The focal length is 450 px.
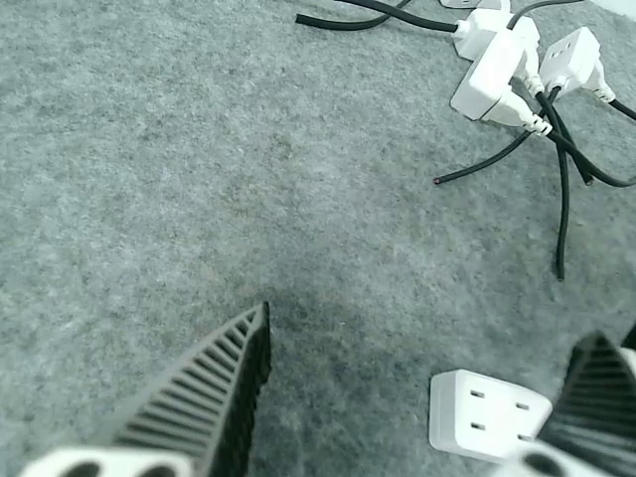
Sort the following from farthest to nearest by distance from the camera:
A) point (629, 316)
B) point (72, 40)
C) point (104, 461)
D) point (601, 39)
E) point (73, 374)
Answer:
1. point (601, 39)
2. point (629, 316)
3. point (72, 40)
4. point (73, 374)
5. point (104, 461)

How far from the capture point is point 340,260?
0.20 meters

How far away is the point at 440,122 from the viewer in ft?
0.89

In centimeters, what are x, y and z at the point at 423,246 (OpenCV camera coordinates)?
(5.4, 0.4, 22.3)

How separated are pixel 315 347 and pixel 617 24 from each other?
1.498 feet

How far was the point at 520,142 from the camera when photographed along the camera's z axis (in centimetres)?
27.8

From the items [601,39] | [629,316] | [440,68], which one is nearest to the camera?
[629,316]

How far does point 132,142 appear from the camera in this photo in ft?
0.63

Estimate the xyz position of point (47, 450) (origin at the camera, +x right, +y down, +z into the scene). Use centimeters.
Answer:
(-8.2, 6.4, 13.6)

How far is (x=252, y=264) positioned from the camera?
0.610 feet

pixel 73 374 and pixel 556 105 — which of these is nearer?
pixel 73 374

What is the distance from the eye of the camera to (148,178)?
18.7 cm

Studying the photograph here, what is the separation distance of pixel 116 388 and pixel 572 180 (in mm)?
286

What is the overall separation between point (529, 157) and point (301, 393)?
21.2cm

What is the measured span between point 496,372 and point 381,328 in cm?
6.0

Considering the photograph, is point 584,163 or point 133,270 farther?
point 584,163

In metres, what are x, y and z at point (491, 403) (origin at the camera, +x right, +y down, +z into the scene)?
(0.069, 0.064, 0.176)

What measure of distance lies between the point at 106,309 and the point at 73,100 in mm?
93

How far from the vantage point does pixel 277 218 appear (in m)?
0.20

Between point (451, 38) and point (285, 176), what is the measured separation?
0.612 ft

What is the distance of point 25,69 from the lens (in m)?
0.19

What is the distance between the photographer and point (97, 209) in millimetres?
173

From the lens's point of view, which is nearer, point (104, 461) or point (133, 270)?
point (104, 461)
